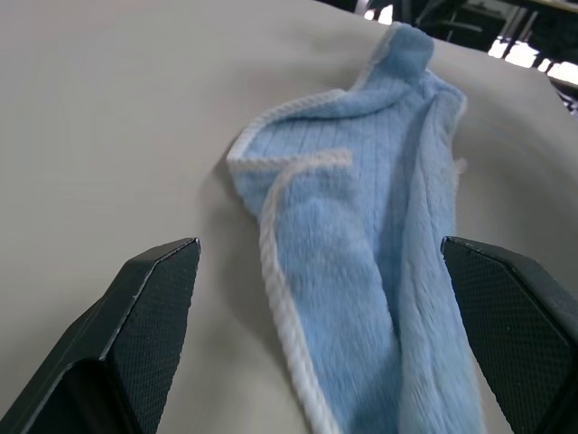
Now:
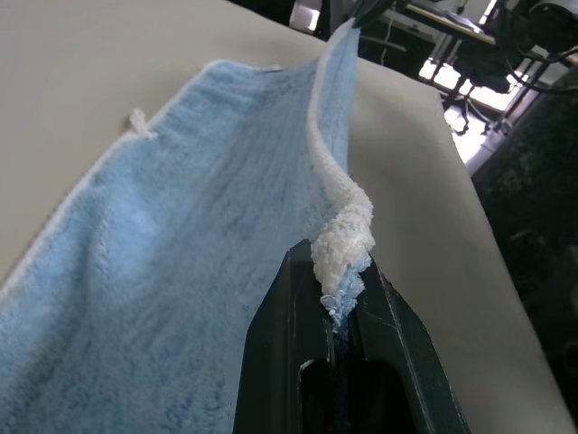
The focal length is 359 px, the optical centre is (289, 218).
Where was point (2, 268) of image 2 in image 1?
hidden
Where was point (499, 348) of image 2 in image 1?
out of view
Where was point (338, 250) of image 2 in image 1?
moved
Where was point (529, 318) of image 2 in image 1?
out of view
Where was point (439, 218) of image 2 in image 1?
out of view
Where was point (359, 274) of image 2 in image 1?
on the gripper
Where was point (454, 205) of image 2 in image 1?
out of view
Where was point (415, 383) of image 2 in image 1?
on the gripper
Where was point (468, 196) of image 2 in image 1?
out of view
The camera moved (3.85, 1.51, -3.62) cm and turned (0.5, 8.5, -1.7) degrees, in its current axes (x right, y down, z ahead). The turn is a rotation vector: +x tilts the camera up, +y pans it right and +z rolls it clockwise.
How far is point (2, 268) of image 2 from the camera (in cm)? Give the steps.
In image 1: hidden, so can't triangulate
Depth ≈ 16.6 cm
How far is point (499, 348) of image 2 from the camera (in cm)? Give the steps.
In image 1: out of view, so can't triangulate
Depth ≈ 23.6 cm
